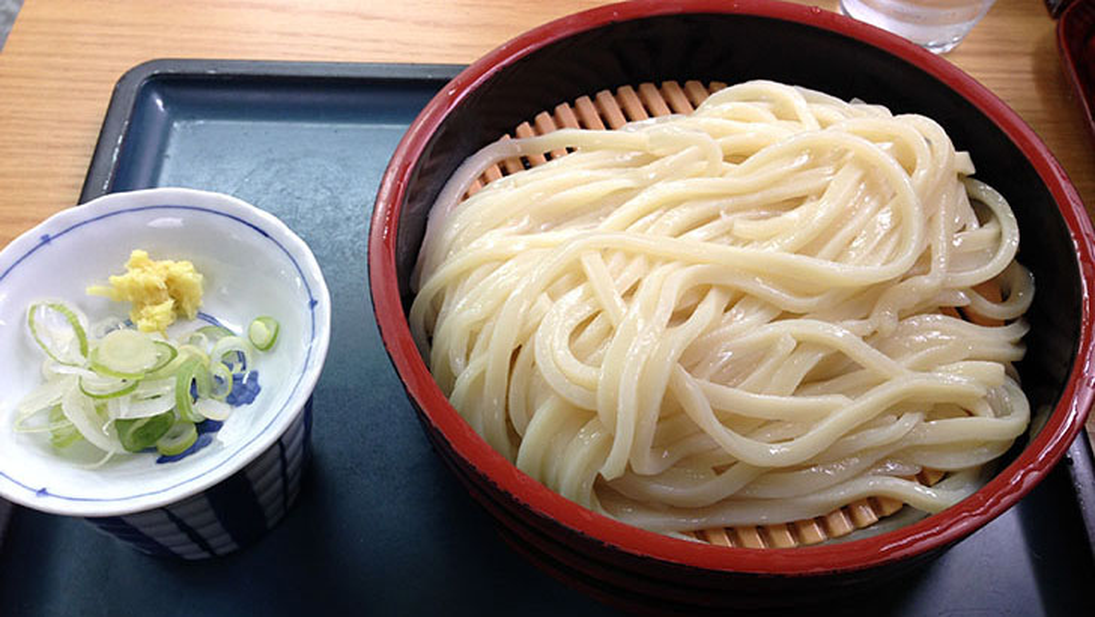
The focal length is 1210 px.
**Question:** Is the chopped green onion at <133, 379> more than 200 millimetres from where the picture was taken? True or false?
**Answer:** True.

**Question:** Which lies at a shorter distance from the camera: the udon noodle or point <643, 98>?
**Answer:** udon noodle

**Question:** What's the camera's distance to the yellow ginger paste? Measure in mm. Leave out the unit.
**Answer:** 358

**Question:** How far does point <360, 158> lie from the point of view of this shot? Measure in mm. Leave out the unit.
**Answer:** 451

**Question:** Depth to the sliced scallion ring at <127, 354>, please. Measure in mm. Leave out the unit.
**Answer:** 332

